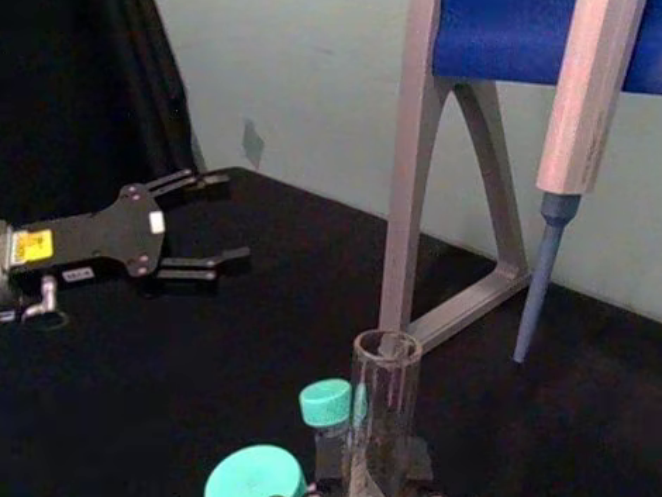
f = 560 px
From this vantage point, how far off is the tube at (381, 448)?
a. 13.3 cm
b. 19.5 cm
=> a
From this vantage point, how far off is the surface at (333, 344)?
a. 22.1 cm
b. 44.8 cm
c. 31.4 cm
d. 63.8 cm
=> b
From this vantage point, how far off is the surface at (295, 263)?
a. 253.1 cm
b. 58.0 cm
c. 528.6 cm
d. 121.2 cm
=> b
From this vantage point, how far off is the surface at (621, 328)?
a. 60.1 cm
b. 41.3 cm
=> b
